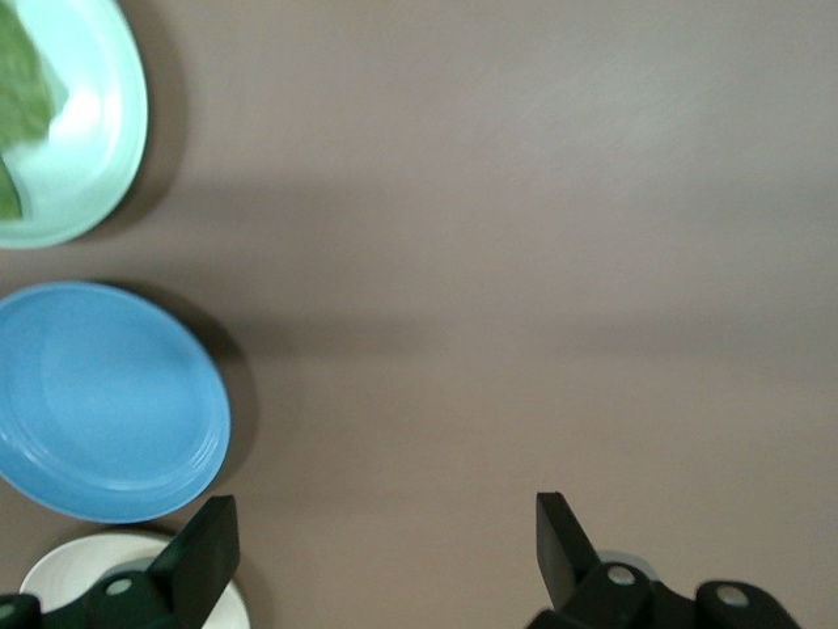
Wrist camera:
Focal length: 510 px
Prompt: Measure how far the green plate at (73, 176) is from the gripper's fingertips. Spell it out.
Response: thirty-one centimetres

